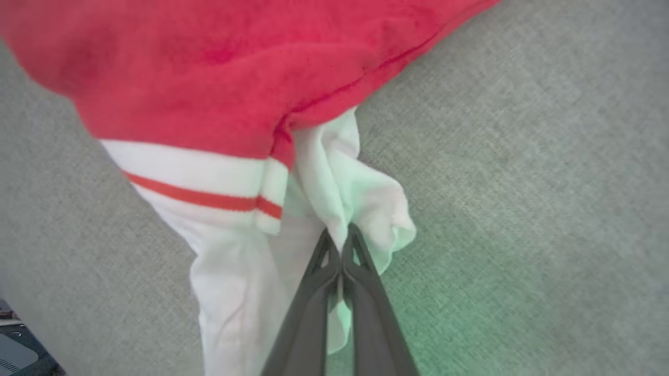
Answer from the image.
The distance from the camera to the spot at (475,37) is 0.09m.
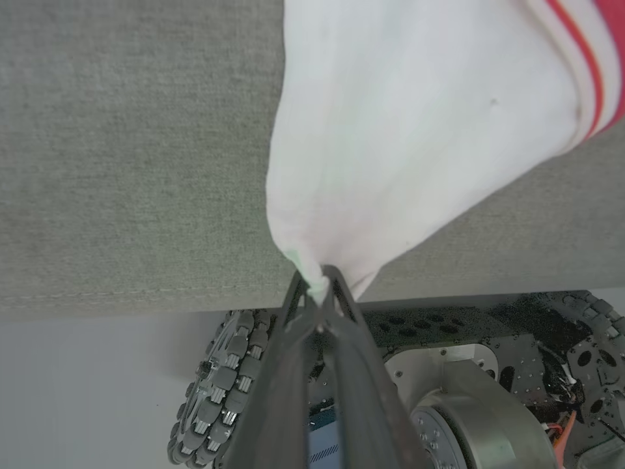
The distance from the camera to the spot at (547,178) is 0.13m.
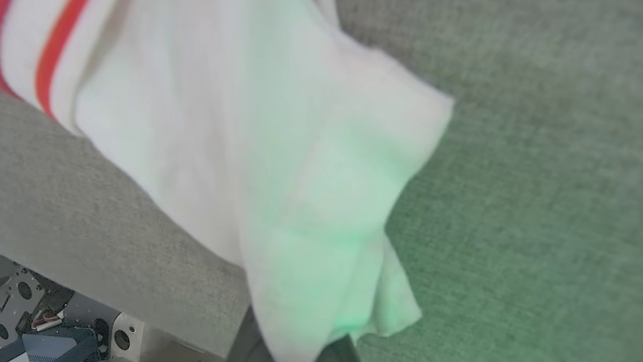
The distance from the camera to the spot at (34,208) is 0.12m.
